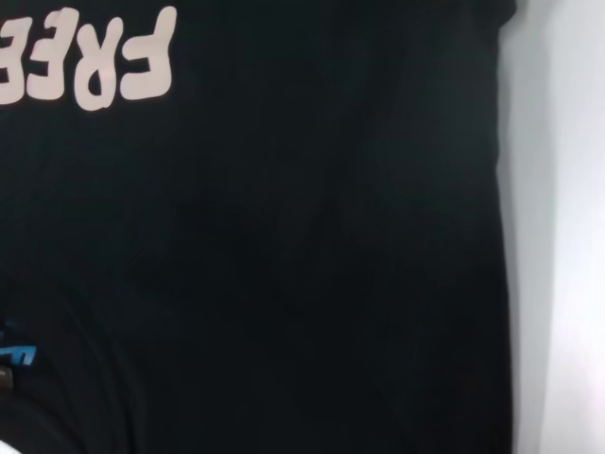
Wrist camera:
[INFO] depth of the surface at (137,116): 29.8 centimeters.
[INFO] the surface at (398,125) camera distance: 22.6 centimeters.
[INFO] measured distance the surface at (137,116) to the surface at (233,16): 7.1 centimeters.
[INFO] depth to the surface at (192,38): 28.7 centimeters.
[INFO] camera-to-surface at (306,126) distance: 24.7 centimeters.
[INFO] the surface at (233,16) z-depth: 27.6 centimeters.
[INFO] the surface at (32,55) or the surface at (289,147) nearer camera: The surface at (289,147).
